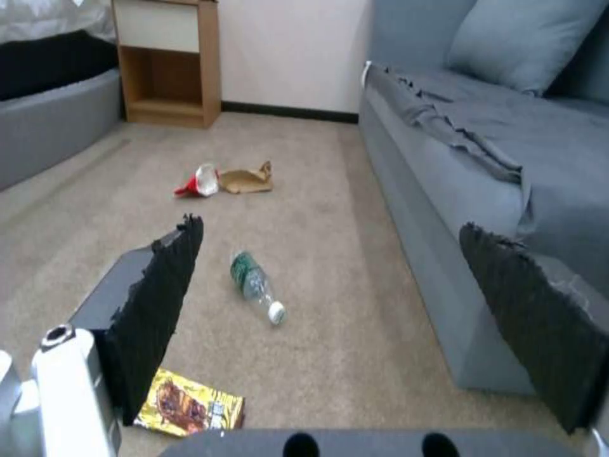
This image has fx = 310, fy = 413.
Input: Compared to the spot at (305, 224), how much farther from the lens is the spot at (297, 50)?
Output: around 0.76 m
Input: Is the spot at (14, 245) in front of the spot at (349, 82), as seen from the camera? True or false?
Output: true
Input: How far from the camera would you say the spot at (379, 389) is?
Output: around 0.56 m
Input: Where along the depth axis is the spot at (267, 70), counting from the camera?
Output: around 1.76 m
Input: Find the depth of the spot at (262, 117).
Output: around 1.78 m
